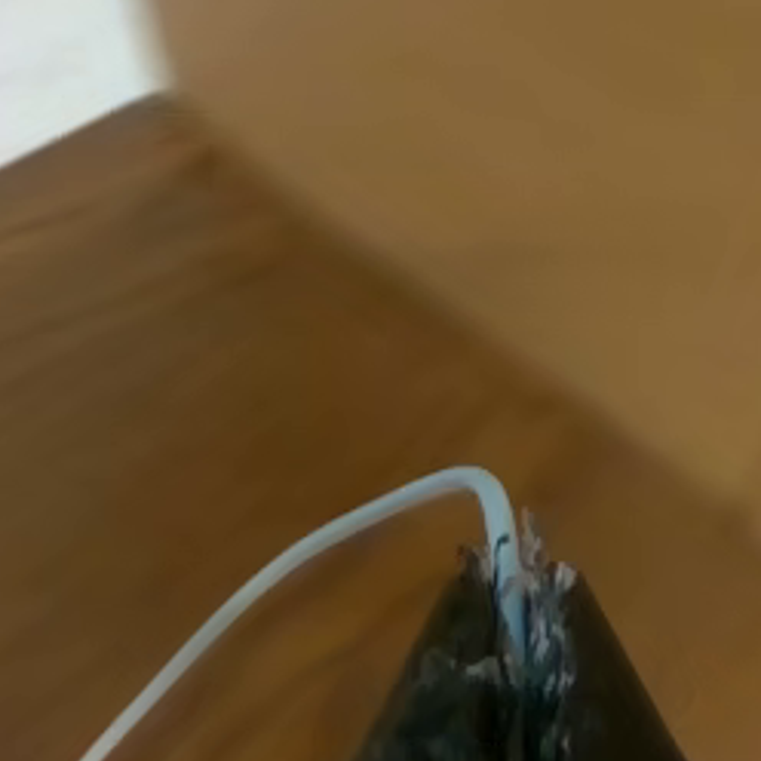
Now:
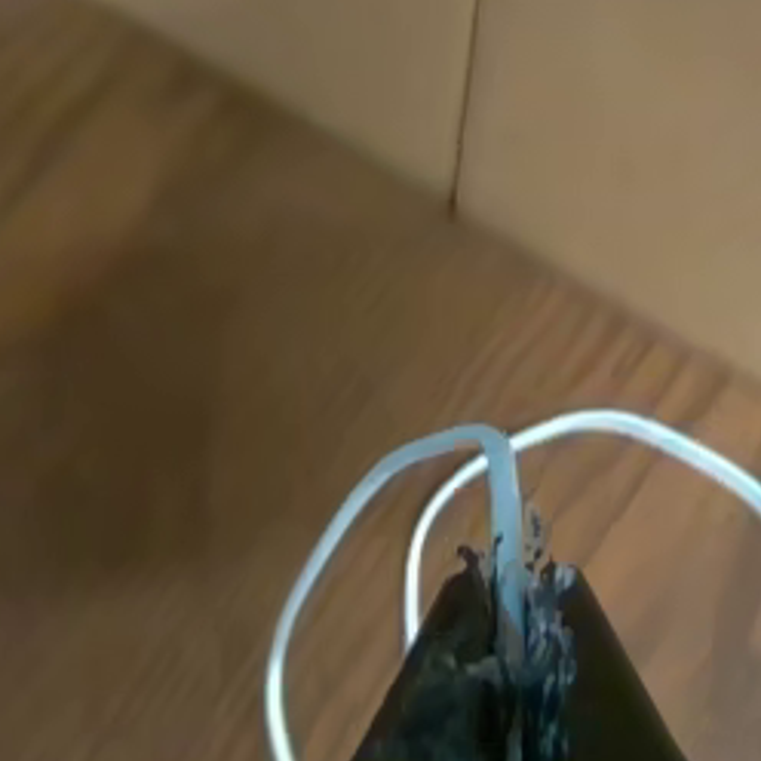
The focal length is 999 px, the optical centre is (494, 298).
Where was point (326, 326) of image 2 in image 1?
[654, 604]
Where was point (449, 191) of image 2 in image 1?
[739, 508]
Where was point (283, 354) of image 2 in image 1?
[622, 621]
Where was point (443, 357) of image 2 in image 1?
[740, 641]
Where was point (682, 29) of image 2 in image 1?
out of view
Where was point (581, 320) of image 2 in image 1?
out of view
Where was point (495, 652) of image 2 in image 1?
on the gripper
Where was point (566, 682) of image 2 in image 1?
on the gripper
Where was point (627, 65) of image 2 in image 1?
out of view
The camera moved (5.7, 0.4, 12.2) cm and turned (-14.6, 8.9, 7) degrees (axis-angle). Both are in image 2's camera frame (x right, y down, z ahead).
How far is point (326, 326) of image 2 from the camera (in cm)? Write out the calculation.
Match in image 1: (654, 604)
Lens distortion: small
With the camera's turn undone = (654, 604) rotated by (14.6, -8.9, -7) degrees = (513, 327)
Parallax in x = 513 - 326 = 187 px
Pixels from centre = 513 - 494 = 19 px
Depth = (focal length * move right - pixels from centre * move ahead) / parallax = (999 * 5.7 - 19 * 12.2) / 187 = (5694.3 - 231.8) / 187 = 5462.5 / 187 = 29.2 cm
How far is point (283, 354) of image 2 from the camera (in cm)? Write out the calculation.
Match in image 1: (622, 621)
Lens distortion: small
With the camera's turn undone = (622, 621) rotated by (14.6, -8.9, -7) degrees = (485, 347)
Parallax in x = 485 - 283 = 202 px
Pixels from centre = 485 - 494 = -9 px
Depth = (focal length * move right - pixels from centre * move ahead) / parallax = (999 * 5.7 - (-9) * 12.2) / 202 = (5694.3 - (-109.8)) / 202 = 5804.1 / 202 = 28.7 cm
